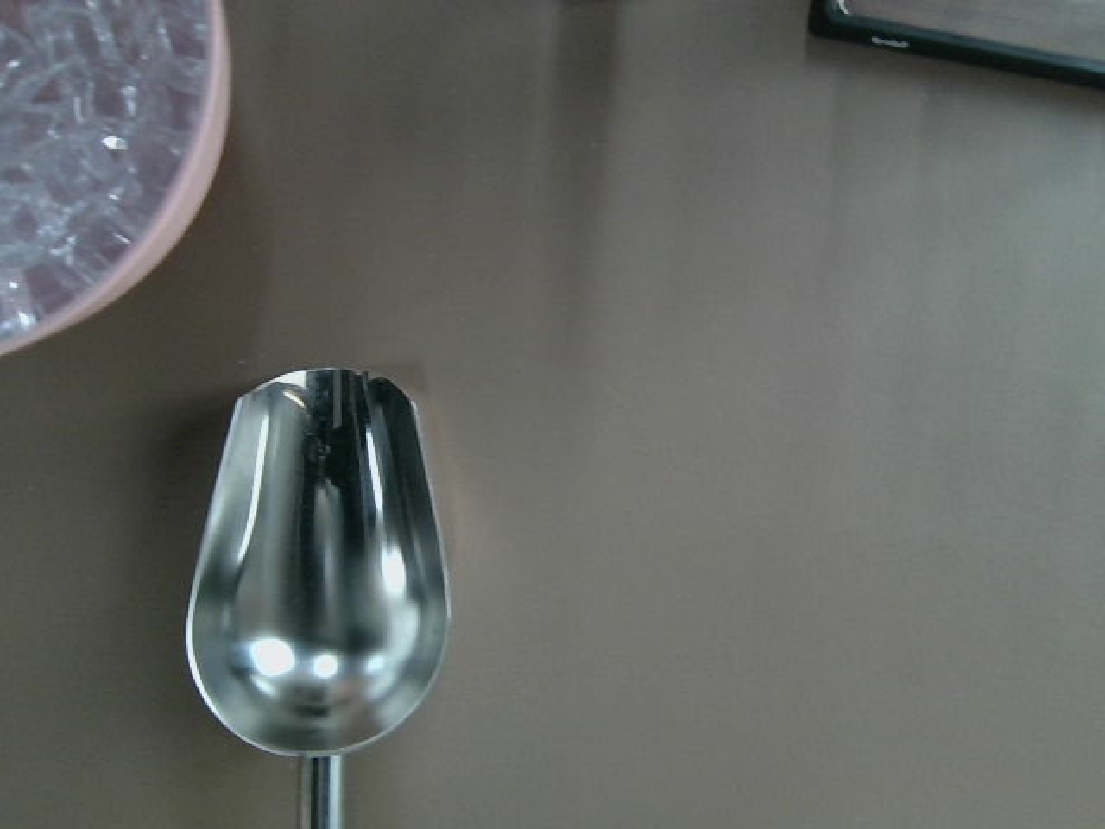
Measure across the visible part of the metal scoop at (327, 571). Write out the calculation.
True size ≈ 14.6 cm
Edges: (289, 754), (369, 376)
Apparent size = √((369 - 289)² + (754 - 376)²) = 386 px
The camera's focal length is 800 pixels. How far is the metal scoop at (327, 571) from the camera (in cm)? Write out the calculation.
Distance from the camera = focal length × true size / apparent size = 800 × 14.6 / 386 = 30.3 cm
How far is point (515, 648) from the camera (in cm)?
34.7
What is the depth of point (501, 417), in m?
0.34
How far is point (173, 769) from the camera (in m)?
0.34
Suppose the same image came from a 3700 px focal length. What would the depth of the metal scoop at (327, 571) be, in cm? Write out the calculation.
Distance from the camera = focal length × true size / apparent size = 3700 × 14.6 / 386 = 139.9 cm
